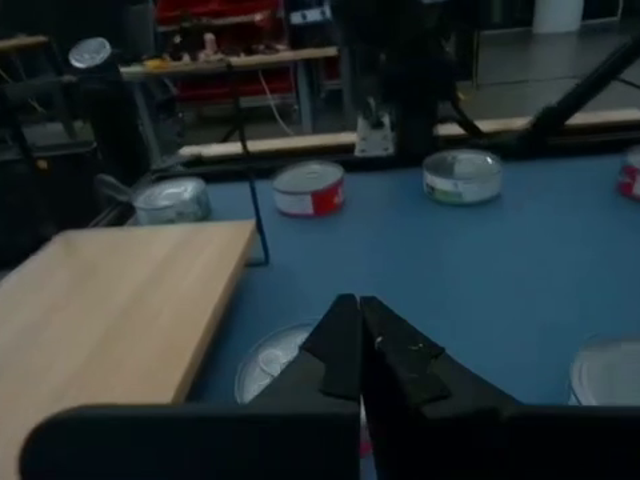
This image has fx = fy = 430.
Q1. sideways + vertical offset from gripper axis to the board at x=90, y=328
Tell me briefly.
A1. Move 16.5cm left and 9.3cm down.

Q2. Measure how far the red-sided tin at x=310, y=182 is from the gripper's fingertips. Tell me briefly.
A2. roughly 37.6cm

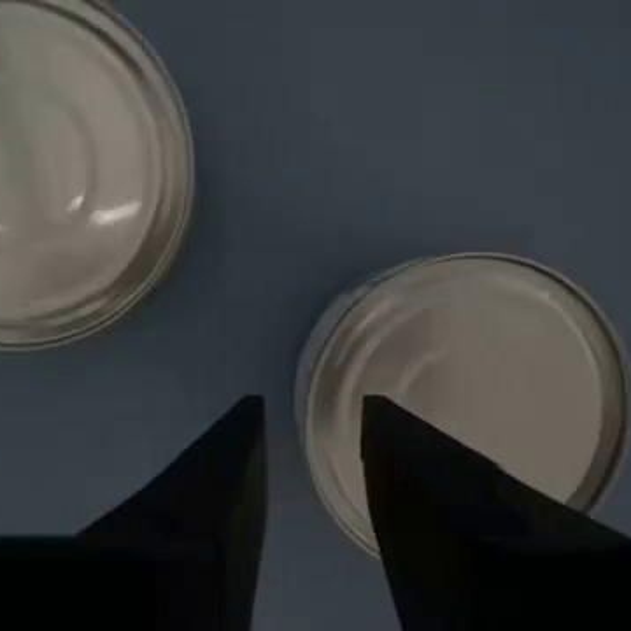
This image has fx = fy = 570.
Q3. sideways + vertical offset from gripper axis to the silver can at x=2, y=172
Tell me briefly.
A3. Move 7.1cm left and 4.1cm up.

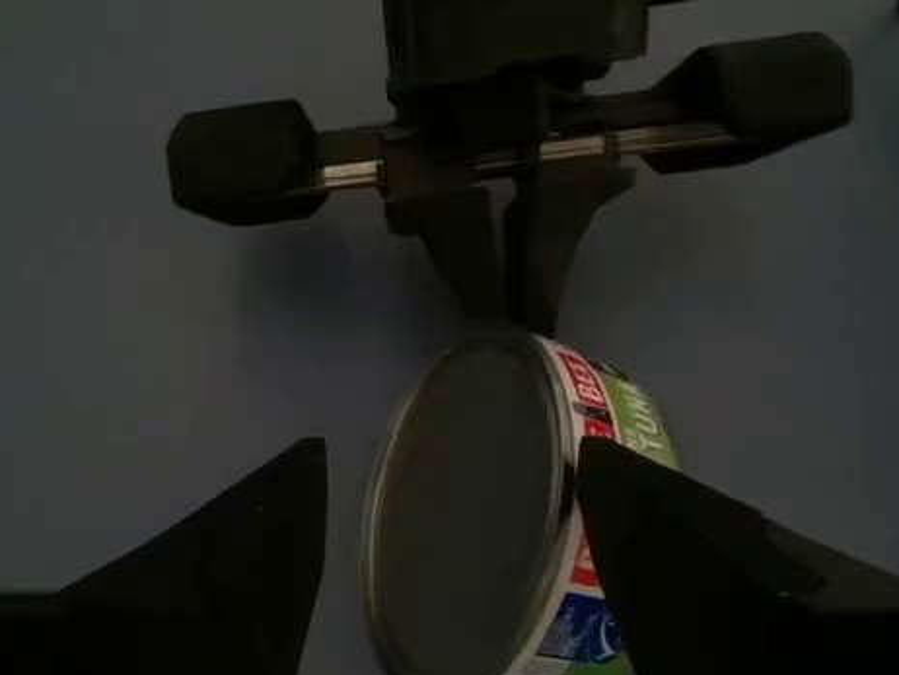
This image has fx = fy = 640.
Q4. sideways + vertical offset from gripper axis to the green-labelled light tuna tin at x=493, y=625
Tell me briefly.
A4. Move 0.9cm right and 3.4cm down.

